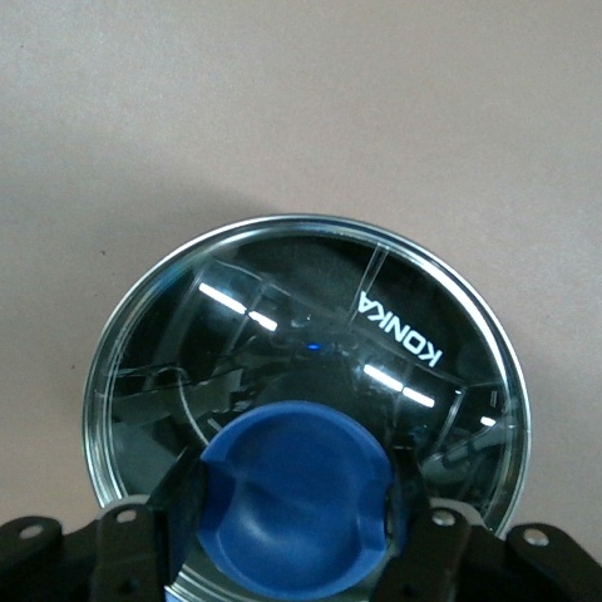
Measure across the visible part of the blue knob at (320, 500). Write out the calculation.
Physical span ≈ 5.1 cm
Edge pixels: (206, 497), (386, 503)
Apparent span = √((386 − 206)² + (503 − 497)²) = 180 px
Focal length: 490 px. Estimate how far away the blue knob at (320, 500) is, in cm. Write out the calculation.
Distance from the camera = focal length × physical span ÷ apparent span = 490 × 5.1 ÷ 180 = 13.9 cm
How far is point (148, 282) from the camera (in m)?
0.177
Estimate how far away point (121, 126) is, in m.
0.253
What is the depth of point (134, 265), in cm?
26.2
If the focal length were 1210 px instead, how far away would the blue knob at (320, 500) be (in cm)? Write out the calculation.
Distance from the camera = focal length × physical span ÷ apparent span = 1210 × 5.1 ÷ 180 = 34.3 cm
